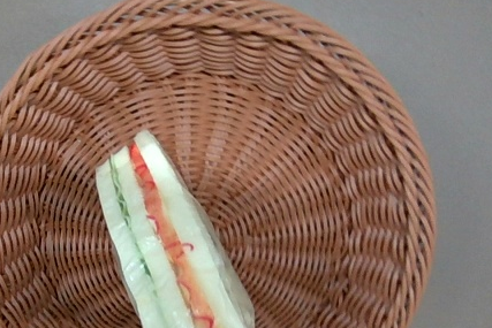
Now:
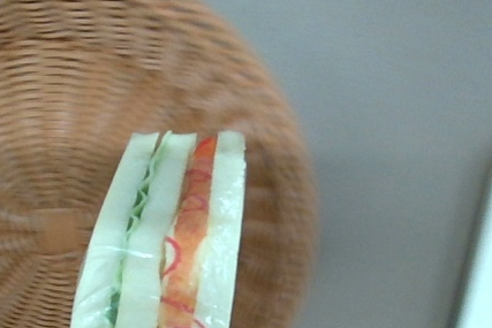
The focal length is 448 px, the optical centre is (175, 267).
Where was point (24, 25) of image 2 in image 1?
[200, 63]
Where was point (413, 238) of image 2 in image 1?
out of view
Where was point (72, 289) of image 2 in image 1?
hidden
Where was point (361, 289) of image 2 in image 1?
out of view
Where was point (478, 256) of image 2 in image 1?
out of view
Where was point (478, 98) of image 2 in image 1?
out of view
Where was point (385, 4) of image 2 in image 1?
out of view
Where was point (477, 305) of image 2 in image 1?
out of view
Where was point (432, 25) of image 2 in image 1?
out of view
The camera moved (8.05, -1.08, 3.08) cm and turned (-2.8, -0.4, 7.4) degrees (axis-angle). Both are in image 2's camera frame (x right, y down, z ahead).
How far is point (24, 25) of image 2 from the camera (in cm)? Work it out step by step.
Same point in image 1: (200, 63)
Lens distortion: small
With the camera's turn undone = (200, 63) rotated by (2.8, 0.4, -7.4) degrees = (175, 34)
Parallax in x = 175 - 24 = 151 px
Pixels from centre = 175 - 175 = 0 px
Depth = (focal length * move right - pixels from centre * move ahead) / parallax = (448 * 8.05 - 0 * 3.08) / 151 = (3606.4 - 0) / 151 = 3606.4 / 151 = 23.9 cm
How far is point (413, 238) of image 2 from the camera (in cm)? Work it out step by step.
Same point in image 1: out of view, so can't triangulate
Depth by eye ~ 30.5 cm
